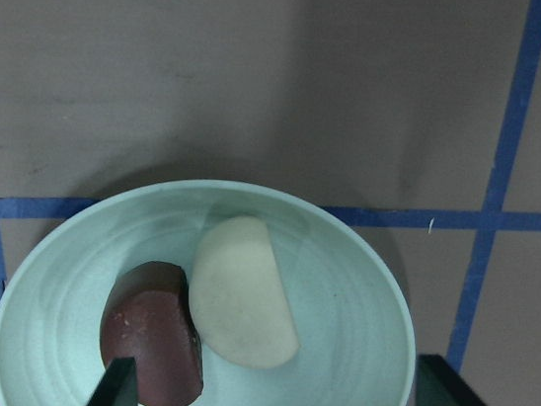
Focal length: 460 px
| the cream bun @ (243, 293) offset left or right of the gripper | 1.0cm left |
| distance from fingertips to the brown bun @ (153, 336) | 5.5cm |
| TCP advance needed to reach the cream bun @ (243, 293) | 2.5cm |
